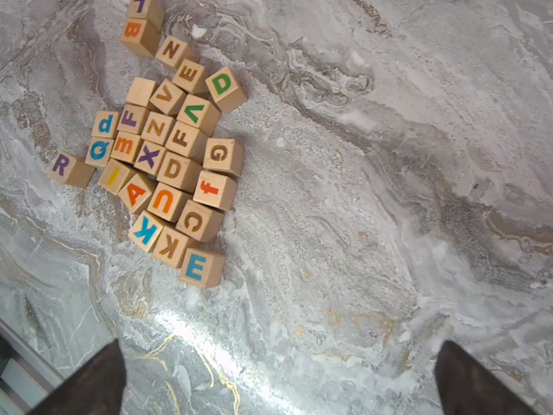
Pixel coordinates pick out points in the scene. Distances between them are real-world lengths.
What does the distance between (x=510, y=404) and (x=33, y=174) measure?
495mm

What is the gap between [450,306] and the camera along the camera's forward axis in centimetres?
27.4

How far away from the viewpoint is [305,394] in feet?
0.953

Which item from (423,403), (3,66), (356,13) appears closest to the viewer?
(423,403)

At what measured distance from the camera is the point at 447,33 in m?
0.306

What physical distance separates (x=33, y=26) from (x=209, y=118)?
1.135 ft

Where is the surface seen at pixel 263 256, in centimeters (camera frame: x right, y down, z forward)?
(-1.3, 4.4, 31.7)

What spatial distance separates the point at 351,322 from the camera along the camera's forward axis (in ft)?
0.952

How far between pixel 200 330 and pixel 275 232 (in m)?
0.115

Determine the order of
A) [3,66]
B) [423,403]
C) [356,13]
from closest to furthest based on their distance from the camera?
[423,403], [356,13], [3,66]

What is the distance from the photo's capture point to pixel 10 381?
1.189 ft

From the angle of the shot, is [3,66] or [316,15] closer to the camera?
[316,15]

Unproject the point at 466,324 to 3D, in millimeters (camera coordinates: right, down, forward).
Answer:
(156, 89, 269)

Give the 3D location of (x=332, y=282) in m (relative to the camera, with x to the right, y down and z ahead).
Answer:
(0.052, 0.063, 0.298)

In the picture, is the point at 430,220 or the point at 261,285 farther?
the point at 261,285

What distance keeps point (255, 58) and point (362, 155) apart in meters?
0.162

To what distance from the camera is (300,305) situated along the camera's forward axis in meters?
0.302

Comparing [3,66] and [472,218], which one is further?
[3,66]

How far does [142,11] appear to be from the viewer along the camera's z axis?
0.362m

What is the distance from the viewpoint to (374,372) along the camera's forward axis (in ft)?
0.920

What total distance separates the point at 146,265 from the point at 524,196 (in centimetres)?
36.5

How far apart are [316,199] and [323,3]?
210mm

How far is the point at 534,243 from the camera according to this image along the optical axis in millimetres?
266
